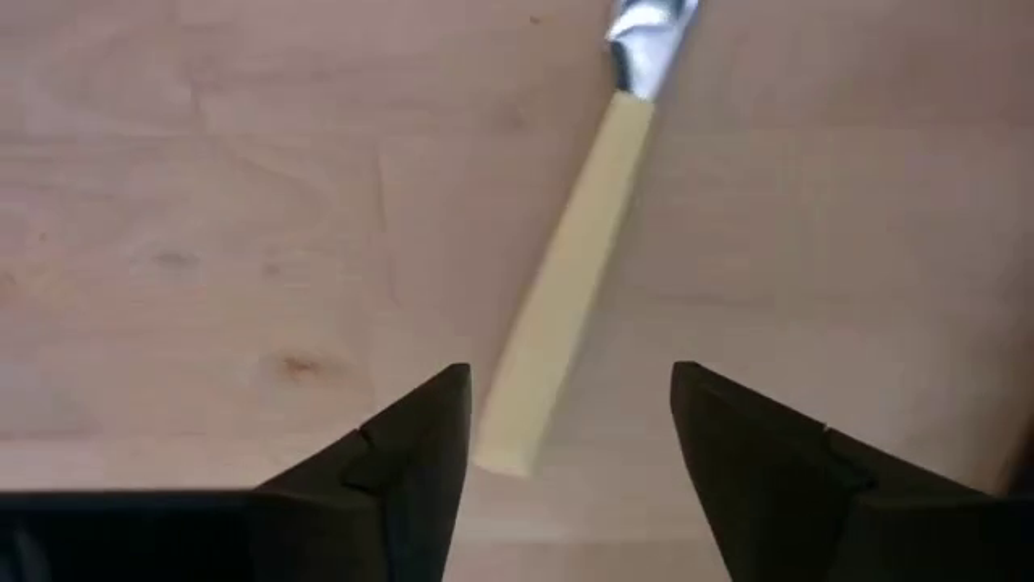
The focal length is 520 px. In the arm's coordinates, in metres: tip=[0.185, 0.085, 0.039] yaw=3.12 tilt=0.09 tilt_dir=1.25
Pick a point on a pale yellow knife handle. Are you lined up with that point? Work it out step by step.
Pale yellow knife handle: pixel (540, 350)
Where the gripper would land: (561, 294)
Error right in the image ≈ -0.006 m
Error up in the image ≈ -0.018 m
Image right, in the arm's axes = (cos(yaw), sin(yaw)) = (cos(3.12), sin(3.12)) = (-1.000, 0.022)
Image up, in the arm's axes = (-sin(yaw), cos(yaw)) = (-0.022, -1.000)
Move = error right × image right + error up × image up = -0.006 × (-1.000, 0.022) + (-0.018) × (-0.022, -1.000) = (0.006, 0.018) m
New position = tip + move = (0.185, 0.085) + (0.006, 0.018) = (0.191, 0.103) m
Length of the move = √(0.006² + 0.018²) = 0.019 m
Lined up (within 0.02 m)? 0.019 < 0.02, so yes
